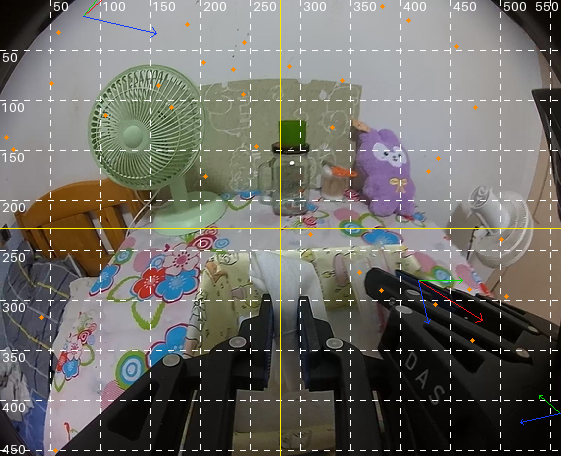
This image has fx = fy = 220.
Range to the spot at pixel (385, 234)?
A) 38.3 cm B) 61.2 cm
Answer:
A) 38.3 cm
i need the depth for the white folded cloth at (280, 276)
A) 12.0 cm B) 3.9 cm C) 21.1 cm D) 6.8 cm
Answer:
A) 12.0 cm
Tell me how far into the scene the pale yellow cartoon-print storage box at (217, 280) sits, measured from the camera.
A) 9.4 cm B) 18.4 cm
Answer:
B) 18.4 cm
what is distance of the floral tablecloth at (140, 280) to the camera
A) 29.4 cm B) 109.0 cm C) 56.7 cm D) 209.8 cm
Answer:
A) 29.4 cm
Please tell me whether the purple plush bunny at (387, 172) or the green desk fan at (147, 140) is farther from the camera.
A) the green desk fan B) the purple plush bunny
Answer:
B) the purple plush bunny
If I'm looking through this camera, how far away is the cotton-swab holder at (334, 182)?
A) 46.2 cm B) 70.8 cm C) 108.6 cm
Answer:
A) 46.2 cm
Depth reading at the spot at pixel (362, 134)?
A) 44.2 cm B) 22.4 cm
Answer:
A) 44.2 cm
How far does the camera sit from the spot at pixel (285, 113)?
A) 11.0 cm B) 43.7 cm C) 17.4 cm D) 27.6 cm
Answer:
B) 43.7 cm
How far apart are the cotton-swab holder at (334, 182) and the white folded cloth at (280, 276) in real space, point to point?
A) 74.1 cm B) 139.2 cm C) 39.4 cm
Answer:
C) 39.4 cm
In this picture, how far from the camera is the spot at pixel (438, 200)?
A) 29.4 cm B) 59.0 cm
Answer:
B) 59.0 cm
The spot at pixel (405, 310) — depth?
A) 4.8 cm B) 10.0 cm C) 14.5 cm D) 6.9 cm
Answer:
D) 6.9 cm
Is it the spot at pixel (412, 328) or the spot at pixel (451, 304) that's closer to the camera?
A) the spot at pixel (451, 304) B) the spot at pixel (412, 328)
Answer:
B) the spot at pixel (412, 328)
